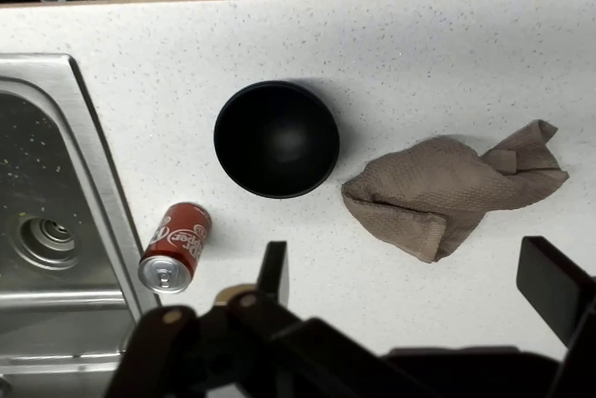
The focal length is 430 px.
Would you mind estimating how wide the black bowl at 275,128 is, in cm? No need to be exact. 12 centimeters
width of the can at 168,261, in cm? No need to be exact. 6 centimeters
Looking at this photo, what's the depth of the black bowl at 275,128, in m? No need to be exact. 0.46 meters
